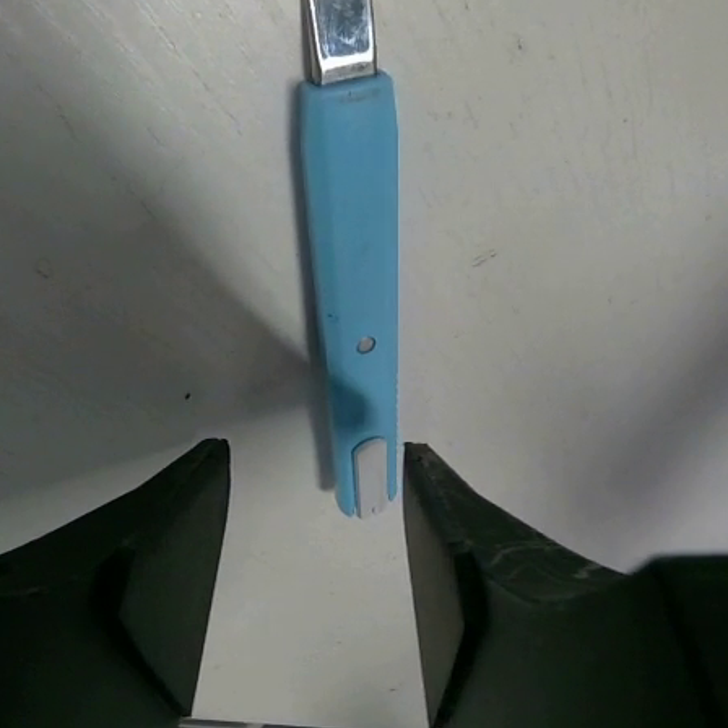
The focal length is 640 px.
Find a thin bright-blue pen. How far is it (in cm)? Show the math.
Location: (348, 280)
Endpoints: (310, 252), (399, 251)
Size in pixels = √((399 - 310)² + (252 - 251)²) = 89 px
True size ≈ 1.9 cm
Depth = focal length × true size / size in pixels = 640 × 1.9 / 89 = 13.7 cm
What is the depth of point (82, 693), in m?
0.068
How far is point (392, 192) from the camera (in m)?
0.122
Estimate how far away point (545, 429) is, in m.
0.230
